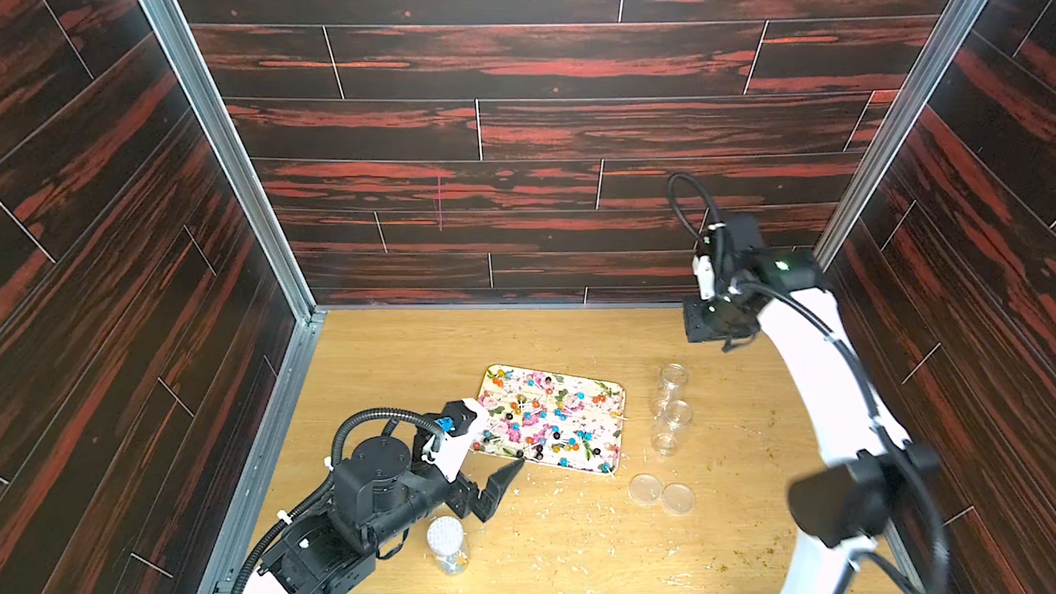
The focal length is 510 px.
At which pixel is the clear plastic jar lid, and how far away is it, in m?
(645, 488), 0.934 m
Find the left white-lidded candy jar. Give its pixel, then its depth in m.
(446, 536), 0.763 m
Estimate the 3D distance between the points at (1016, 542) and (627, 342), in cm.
69.5
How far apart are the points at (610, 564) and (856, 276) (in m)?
0.749
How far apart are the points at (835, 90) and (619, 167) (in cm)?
37.2
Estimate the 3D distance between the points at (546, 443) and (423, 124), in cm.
62.0
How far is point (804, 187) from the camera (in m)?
1.007
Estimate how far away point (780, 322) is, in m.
0.536
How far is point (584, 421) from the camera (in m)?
1.017
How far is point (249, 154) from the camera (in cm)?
95.0
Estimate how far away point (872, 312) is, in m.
0.969
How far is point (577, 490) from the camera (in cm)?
93.3
